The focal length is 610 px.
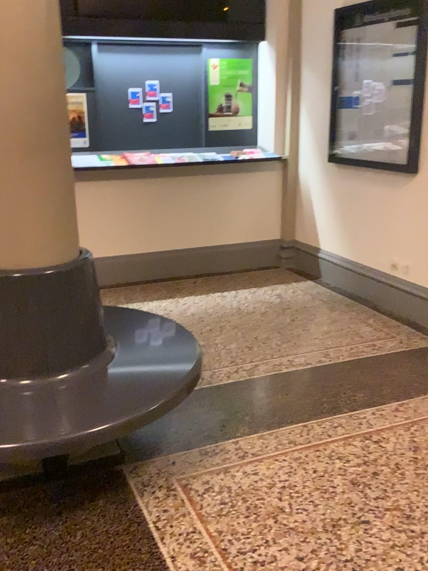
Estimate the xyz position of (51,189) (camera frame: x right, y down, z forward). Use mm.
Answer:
(-617, -364, 2296)

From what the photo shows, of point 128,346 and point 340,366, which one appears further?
point 340,366

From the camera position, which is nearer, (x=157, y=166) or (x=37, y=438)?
(x=37, y=438)

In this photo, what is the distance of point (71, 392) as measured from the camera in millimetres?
2245

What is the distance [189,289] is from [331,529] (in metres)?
2.99

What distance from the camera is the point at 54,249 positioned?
2348 millimetres

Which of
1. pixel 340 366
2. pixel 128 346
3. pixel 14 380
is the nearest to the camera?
pixel 14 380

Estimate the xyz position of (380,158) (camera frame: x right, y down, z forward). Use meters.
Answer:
(1.17, -0.89, 4.26)

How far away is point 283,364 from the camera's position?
3.52 m

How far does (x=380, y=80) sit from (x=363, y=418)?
2.43m

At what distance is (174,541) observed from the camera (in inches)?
83.1

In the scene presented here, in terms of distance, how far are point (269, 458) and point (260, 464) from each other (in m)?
0.06

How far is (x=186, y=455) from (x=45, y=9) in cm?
184

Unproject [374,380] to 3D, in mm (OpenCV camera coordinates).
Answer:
(866, 515, 3297)

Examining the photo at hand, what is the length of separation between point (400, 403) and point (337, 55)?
2788mm

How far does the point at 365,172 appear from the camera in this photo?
4461 mm

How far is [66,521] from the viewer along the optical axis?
2205 mm

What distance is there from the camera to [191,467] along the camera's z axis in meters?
2.54

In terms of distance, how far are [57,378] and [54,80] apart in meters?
1.11

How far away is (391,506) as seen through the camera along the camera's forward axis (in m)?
2.27

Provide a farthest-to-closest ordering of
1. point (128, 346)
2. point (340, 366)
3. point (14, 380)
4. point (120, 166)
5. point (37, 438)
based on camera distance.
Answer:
point (120, 166) > point (340, 366) > point (128, 346) > point (14, 380) > point (37, 438)

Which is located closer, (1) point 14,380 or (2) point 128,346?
(1) point 14,380

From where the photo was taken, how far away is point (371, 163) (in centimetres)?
436
